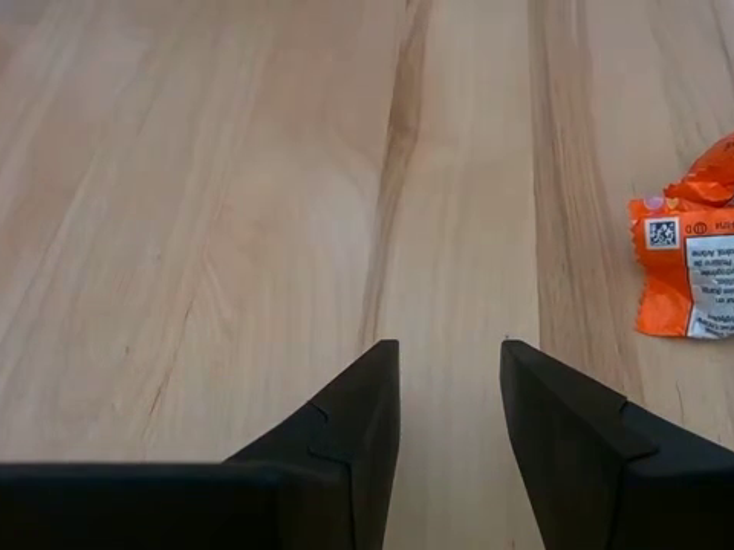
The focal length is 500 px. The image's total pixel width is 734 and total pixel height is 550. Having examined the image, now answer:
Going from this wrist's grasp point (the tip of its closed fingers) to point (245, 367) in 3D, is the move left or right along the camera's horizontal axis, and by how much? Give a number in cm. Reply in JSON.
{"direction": "left", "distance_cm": 5.0}

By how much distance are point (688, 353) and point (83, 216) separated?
17.6 cm

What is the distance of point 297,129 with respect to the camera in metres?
0.167

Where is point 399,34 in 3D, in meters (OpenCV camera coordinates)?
(0.013, -0.091, 0.187)

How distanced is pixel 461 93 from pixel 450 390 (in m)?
0.104

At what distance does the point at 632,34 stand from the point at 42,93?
0.215 m

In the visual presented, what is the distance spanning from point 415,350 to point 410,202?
47mm

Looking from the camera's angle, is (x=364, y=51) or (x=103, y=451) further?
(x=364, y=51)

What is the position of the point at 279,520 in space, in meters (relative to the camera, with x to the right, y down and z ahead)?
(-0.007, 0.018, 0.038)

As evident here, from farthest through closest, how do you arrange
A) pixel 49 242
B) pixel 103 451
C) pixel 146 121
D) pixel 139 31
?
1. pixel 139 31
2. pixel 146 121
3. pixel 49 242
4. pixel 103 451

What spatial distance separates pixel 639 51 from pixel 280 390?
0.174 metres

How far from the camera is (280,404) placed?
0.124m

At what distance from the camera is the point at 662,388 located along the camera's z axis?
0.387ft

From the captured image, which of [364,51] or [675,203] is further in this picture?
[364,51]

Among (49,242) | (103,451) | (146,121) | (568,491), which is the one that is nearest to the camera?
(568,491)

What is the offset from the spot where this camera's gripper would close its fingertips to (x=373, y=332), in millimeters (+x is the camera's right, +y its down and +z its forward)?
(-18, -5, 23)

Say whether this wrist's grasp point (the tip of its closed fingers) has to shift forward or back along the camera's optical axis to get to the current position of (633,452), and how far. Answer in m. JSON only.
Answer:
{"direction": "back", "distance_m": 0.051}

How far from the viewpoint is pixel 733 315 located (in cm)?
11.5

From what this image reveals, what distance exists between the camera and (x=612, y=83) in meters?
0.168

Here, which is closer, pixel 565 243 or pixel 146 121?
pixel 565 243

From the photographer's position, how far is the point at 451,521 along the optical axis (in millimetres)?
108

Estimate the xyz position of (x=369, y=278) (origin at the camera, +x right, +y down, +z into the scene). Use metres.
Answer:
(0.001, 0.001, 0.138)

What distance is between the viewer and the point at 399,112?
0.550ft

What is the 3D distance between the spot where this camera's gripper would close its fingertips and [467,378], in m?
0.017

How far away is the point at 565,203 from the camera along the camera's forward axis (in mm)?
146

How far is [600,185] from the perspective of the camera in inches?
5.84
